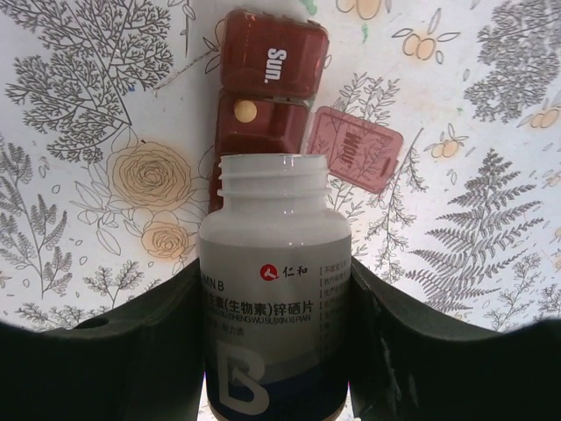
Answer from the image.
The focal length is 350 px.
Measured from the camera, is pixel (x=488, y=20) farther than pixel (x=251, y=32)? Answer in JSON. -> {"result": true}
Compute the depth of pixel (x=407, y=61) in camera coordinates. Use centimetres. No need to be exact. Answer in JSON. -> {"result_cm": 16}
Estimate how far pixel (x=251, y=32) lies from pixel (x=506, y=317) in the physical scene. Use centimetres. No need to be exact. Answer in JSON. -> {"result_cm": 33}
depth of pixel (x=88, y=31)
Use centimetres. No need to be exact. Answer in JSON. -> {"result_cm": 13}
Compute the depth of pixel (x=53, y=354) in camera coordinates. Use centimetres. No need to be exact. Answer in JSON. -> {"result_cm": 5}
